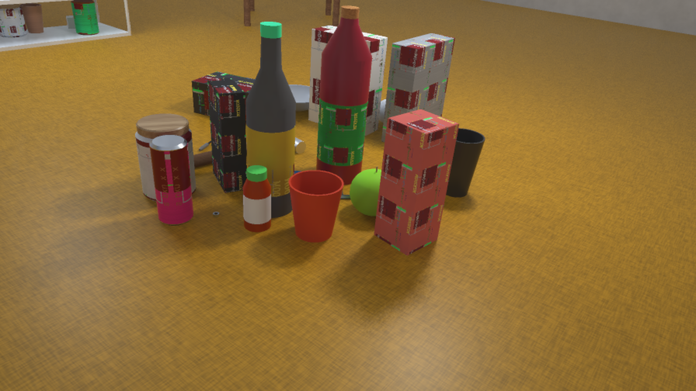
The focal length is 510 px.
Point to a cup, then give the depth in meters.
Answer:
(464, 161), 0.899 meters

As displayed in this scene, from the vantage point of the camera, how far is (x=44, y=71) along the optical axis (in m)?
1.421

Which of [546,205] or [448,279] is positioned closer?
[448,279]

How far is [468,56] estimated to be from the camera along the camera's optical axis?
1.980 meters

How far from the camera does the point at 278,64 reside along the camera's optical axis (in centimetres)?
73.8

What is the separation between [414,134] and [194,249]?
1.173 ft

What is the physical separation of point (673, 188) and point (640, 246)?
0.980ft

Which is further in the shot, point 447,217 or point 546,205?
point 546,205

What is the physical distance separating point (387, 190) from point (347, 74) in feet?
0.736

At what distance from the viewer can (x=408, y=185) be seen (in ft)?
2.366

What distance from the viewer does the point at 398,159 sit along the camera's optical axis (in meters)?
0.721

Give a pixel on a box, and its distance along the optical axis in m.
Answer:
(418, 75), 1.058 m

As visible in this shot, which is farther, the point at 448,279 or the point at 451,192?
the point at 451,192

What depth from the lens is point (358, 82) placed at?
863 mm

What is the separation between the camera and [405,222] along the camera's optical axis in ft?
2.450

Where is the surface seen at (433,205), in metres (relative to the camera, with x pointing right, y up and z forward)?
(0.129, -0.016, 0.760)

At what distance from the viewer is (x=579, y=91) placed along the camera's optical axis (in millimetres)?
1653

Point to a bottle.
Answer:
[272, 120]

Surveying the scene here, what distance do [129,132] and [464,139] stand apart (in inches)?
27.81

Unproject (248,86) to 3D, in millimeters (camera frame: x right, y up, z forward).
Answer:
(-231, 255, 1182)
